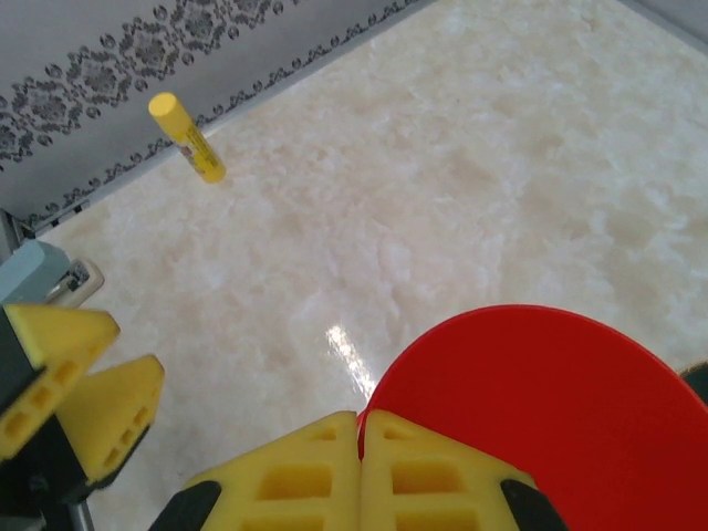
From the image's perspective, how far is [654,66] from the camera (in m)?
0.435

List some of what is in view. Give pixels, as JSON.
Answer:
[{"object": "red wine glass", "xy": [520, 409]}]

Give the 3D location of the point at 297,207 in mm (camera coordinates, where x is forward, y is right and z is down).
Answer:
(434, -57, -62)

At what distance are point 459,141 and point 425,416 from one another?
0.367m

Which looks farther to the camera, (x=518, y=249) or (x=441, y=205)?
(x=441, y=205)

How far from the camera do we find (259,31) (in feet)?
1.672

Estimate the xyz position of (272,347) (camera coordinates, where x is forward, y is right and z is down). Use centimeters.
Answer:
(37.9, -7.1, 6.8)

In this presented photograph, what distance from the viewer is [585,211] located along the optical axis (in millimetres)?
384

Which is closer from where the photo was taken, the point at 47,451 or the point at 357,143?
the point at 47,451

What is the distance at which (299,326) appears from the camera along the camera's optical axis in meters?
0.383

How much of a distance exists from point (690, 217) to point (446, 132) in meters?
0.228

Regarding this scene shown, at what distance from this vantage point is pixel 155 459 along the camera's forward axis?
355 millimetres

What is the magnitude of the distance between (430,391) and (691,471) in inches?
2.42

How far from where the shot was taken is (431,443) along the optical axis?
75 mm

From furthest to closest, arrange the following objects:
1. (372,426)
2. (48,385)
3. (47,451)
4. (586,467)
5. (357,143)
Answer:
(357,143) → (47,451) → (48,385) → (586,467) → (372,426)

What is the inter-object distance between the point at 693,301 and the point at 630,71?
24.7cm

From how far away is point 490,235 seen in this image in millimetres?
390

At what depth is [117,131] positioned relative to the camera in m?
0.508
